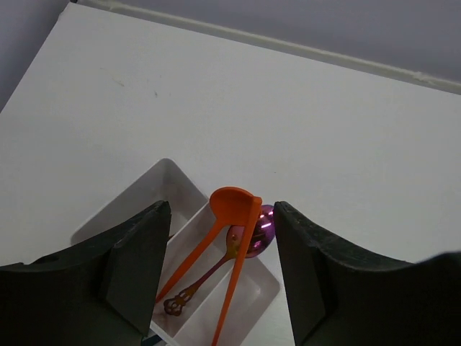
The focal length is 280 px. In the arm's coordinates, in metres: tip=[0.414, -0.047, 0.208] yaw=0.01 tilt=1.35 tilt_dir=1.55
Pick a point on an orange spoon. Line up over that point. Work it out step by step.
Orange spoon: at (234, 205)
Spot straight below the gripper: (206, 264)
Offset right in the image ≈ 0.014 m
Offset up in the image ≈ 0.023 m
Image right, in the arm's axes = (cos(yaw), sin(yaw)) = (cos(0.01), sin(0.01)) = (1.000, 0.010)
Image up, in the arm's axes = (-sin(yaw), cos(yaw)) = (-0.010, 1.000)
Move = offset right * image right + offset up * image up = 0.014 * (1.000, 0.010) + 0.023 * (-0.010, 1.000) = (0.014, 0.023) m
Target = tip + move = (0.414, -0.047) + (0.014, 0.023) = (0.428, -0.024) m
Length of the move = sqrt(0.014^2 + 0.023^2) = 0.027 m
Lined up to begin with (within 0.02 m)? 0.027 >= 0.02, so no
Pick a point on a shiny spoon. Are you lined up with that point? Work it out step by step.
Shiny spoon: at (263, 236)
Spot straight below the gripper: (206, 264)
Offset right in the image ≈ 0.040 m
Offset up in the image ≈ 0.006 m
Image right, in the arm's axes = (cos(yaw), sin(yaw)) = (cos(0.01), sin(0.01)) = (1.000, 0.010)
Image up, in the arm's axes = (-sin(yaw), cos(yaw)) = (-0.010, 1.000)
Move = offset right * image right + offset up * image up = 0.040 * (1.000, 0.010) + 0.006 * (-0.010, 1.000) = (0.040, 0.006) m
Target = tip + move = (0.414, -0.047) + (0.040, 0.006) = (0.454, -0.041) m
Length of the move = sqrt(0.040^2 + 0.006^2) = 0.040 m
Lined up (within 0.02 m)? 0.040 >= 0.02, so no
